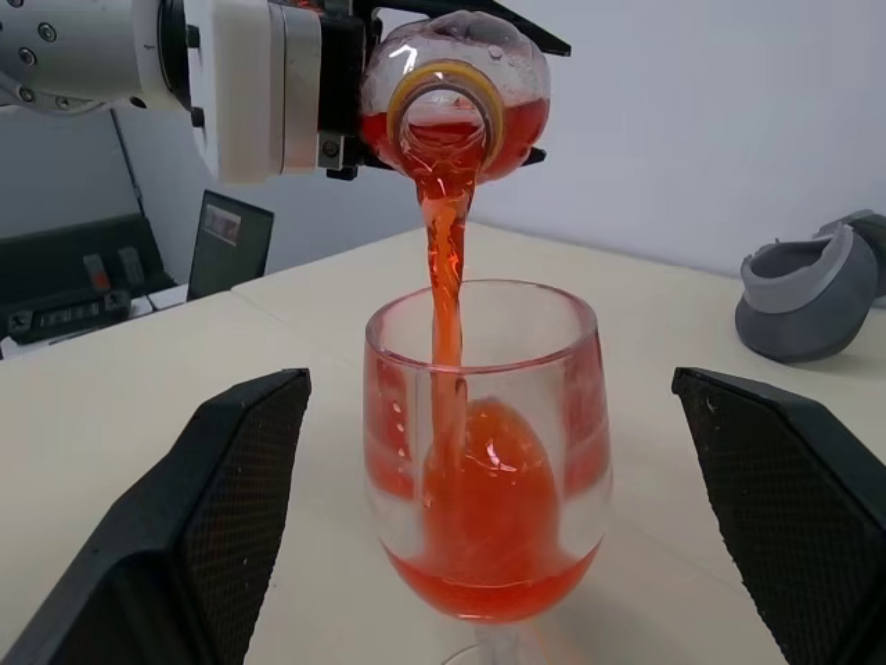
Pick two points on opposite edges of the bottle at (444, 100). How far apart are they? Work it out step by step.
True size ≈ 5.9 cm
Edges: (361, 103), (548, 98)
Size in the image = √((548 − 361)² + (103 − 98)²) = 187 px
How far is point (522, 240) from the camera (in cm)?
78.4
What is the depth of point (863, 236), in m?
0.44
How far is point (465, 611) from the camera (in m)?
0.15
